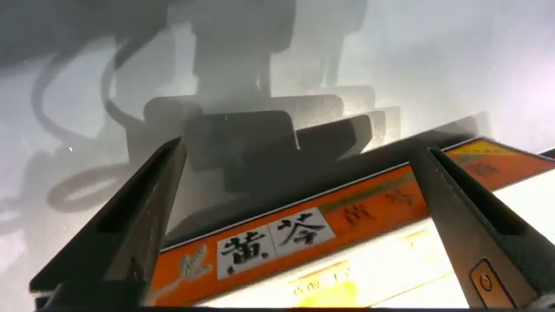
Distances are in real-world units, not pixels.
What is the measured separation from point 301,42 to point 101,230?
11.7 centimetres

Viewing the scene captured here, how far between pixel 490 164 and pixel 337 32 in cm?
9.7

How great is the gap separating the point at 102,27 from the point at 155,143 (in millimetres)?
57

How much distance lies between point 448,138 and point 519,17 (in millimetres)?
74

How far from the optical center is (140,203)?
89 millimetres

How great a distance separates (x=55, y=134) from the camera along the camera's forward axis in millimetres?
133

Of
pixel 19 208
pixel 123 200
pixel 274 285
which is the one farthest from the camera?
pixel 19 208

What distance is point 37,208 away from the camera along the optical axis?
13.8cm

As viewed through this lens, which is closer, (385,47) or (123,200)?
(123,200)

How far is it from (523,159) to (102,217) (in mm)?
173

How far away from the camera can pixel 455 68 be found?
6.14 inches

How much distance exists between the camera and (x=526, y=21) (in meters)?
0.158

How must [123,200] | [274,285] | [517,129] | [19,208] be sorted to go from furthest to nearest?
1. [517,129]
2. [19,208]
3. [274,285]
4. [123,200]

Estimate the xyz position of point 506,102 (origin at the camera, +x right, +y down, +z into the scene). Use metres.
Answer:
(0.133, -0.033, 0.165)

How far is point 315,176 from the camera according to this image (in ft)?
0.526

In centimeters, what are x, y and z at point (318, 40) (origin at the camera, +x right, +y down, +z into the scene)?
(2.0, -6.0, 14.2)

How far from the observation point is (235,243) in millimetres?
140

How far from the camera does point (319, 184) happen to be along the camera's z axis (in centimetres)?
16.2

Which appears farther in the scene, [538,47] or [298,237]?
[538,47]

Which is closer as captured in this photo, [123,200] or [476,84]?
[123,200]

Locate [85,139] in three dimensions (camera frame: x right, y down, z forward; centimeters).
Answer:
(-9.2, -1.0, 13.5)

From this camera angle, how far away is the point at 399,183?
0.148 metres

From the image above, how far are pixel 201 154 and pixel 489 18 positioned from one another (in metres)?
0.171
